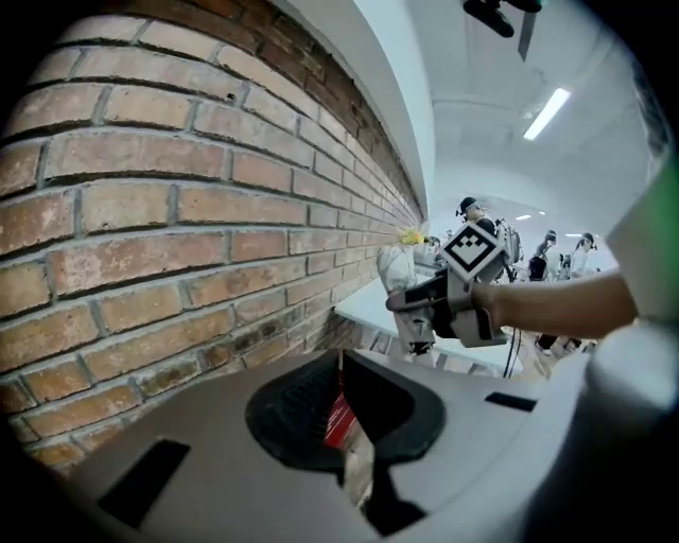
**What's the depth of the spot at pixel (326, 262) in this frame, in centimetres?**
Approx. 43.9 cm

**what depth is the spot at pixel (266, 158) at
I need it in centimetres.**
Approx. 22.0 cm

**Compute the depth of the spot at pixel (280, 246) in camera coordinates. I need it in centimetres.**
Approx. 29.5 cm

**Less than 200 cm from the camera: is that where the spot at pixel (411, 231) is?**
Yes

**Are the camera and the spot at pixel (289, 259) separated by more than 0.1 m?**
Yes

